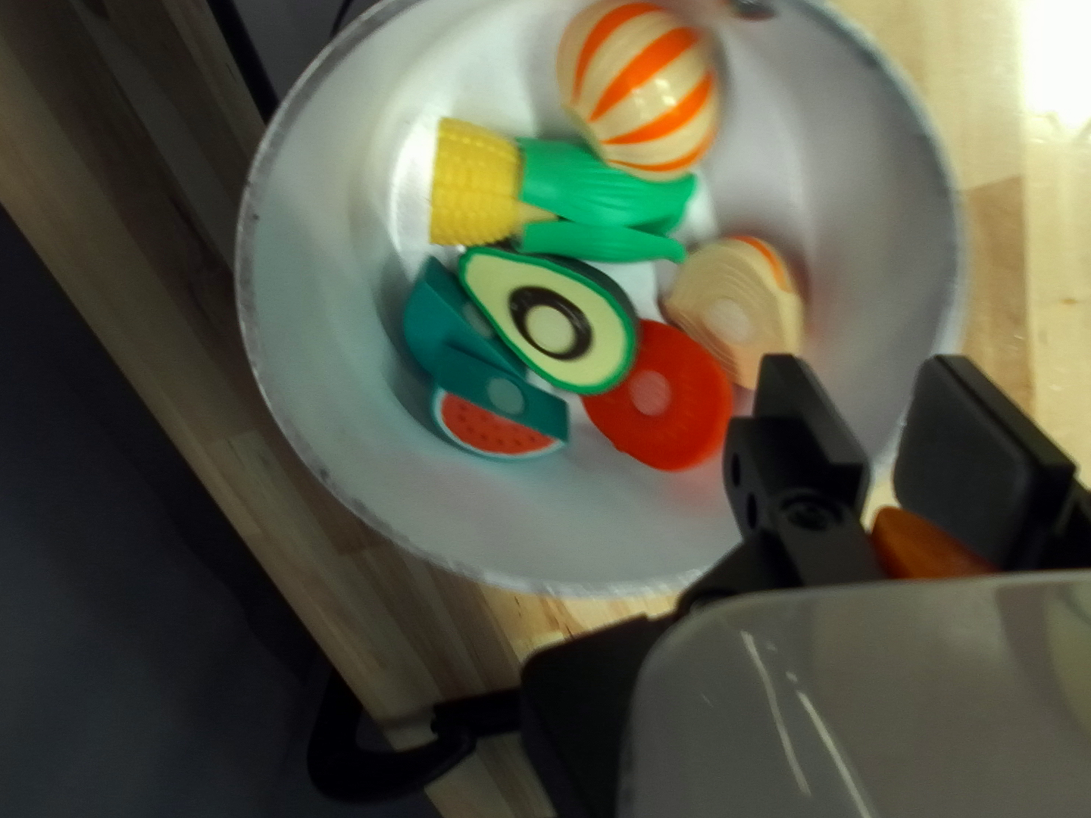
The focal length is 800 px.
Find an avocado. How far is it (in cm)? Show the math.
Location: (551, 302)
Edge pixels: (497, 248), (623, 377)
Size in the image = sqrt((623 - 497)^2 + (377 - 248)^2) = 180 px
Actual size: about 6.0 cm
Depth = focal length * actual size / size in the image = 800 * 6.0 / 180 = 26.7 cm
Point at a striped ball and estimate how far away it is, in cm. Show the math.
Location: (638, 75)
Edge pixels: (559, 82), (718, 98)
Size in the image = sqrt((718 - 559)^2 + (98 - 82)^2) = 160 px
Actual size: about 4.6 cm
Depth = focal length * actual size / size in the image = 800 * 4.6 / 160 = 23.0 cm
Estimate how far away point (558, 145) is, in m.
0.242
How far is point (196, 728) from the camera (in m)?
0.511
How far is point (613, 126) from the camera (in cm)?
22.3
